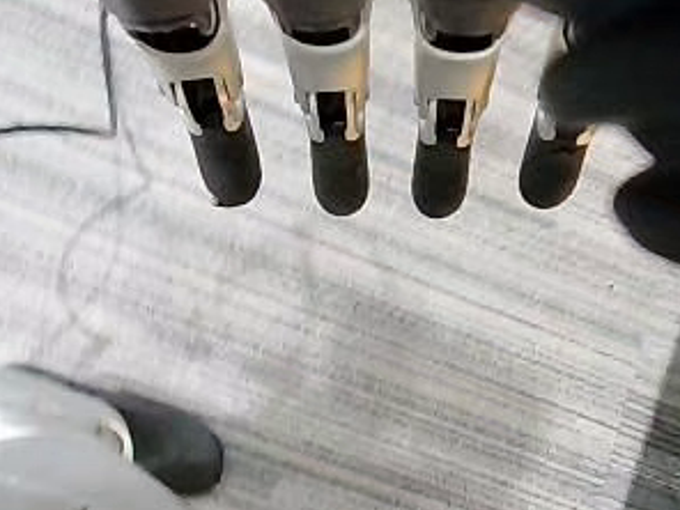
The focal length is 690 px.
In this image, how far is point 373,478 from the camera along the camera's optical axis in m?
0.532

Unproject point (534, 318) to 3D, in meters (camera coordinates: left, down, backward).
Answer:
(-0.164, 0.054, -0.573)

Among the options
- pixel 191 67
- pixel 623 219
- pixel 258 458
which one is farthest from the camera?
pixel 258 458

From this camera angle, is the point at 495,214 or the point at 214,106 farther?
the point at 495,214

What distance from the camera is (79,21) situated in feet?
1.895

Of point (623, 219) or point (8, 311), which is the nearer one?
point (623, 219)

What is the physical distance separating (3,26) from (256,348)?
0.313m

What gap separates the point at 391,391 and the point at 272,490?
0.121m

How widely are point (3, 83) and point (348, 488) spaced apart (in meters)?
0.407

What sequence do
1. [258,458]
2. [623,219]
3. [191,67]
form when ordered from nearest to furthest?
1. [623,219]
2. [191,67]
3. [258,458]

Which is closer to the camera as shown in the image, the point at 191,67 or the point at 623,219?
the point at 623,219

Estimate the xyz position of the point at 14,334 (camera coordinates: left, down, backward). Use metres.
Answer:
(0.239, 0.060, -0.525)

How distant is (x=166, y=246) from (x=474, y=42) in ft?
1.471

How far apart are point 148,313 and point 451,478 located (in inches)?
10.71

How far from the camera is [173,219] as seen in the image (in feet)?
1.821

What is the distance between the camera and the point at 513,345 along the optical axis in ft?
1.858

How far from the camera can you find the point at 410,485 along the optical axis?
1.752 ft

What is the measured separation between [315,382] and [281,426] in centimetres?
4.3

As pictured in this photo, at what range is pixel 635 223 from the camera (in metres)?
0.068

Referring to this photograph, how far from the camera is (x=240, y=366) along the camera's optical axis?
1.765 feet

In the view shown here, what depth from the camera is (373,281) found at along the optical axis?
56.2 centimetres

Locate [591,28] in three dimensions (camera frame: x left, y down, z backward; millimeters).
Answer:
(-22, -20, -62)

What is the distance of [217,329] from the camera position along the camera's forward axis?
0.541m
